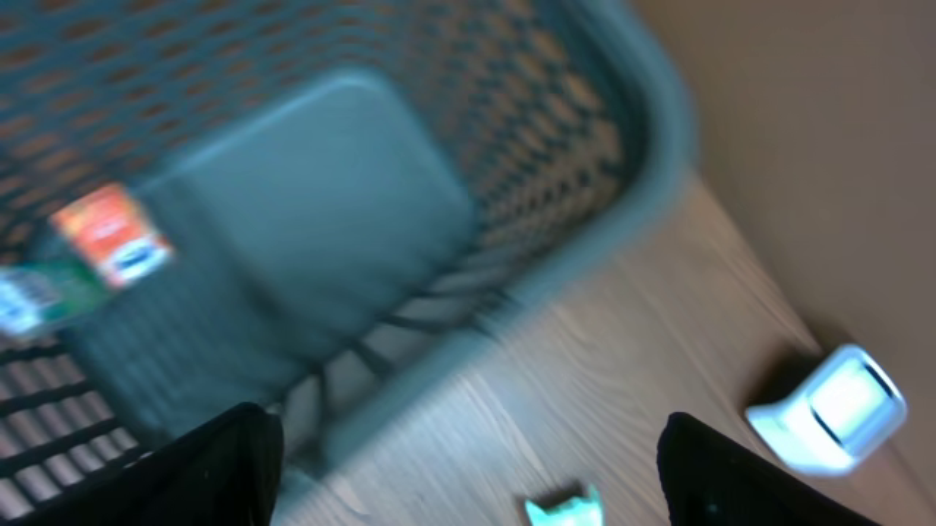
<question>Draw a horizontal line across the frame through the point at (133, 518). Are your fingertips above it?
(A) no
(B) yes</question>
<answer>(B) yes</answer>
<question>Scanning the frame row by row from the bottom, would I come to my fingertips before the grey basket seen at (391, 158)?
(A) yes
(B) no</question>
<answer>(A) yes</answer>
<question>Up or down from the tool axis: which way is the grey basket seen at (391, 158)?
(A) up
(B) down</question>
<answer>(B) down</answer>
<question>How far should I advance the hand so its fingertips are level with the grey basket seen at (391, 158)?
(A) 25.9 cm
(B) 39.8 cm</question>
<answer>(B) 39.8 cm</answer>
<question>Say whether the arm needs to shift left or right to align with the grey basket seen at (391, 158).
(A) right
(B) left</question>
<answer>(B) left</answer>
